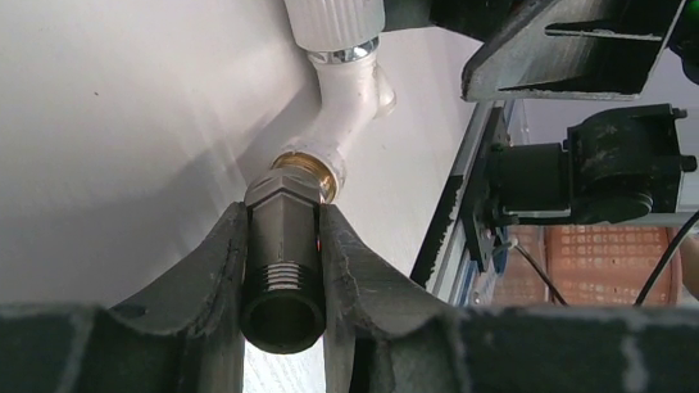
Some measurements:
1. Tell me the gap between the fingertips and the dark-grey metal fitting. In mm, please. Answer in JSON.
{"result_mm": 35}
